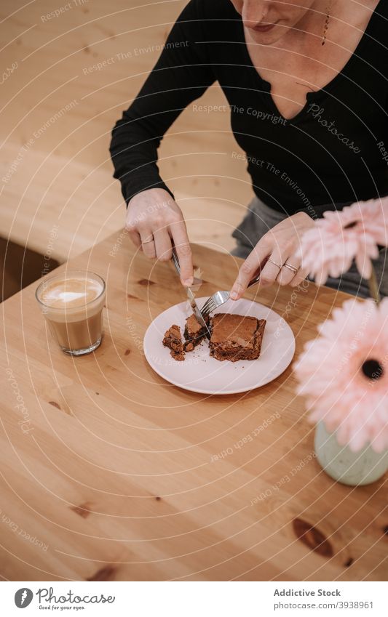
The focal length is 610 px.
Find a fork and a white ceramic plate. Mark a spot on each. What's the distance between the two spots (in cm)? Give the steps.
Fork: at (220, 299), depth: about 80.1 cm
White ceramic plate: at (211, 368), depth: about 75.4 cm
Gap in the image plane: about 8.8 cm
Depth gap = 80.1 - 75.4 = 4.7 cm
Total distance = sqrt(gap in the image plane^2 + depth gap^2) = sqrt(8.8^2 + 4.7^2) = 10.0 cm
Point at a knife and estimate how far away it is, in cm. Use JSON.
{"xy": [191, 297], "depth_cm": 80.5}
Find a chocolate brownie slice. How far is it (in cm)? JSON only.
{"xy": [236, 337], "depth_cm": 74.9}
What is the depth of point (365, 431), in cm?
49.7
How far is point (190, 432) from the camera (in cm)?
68.3
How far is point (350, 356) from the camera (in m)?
0.502
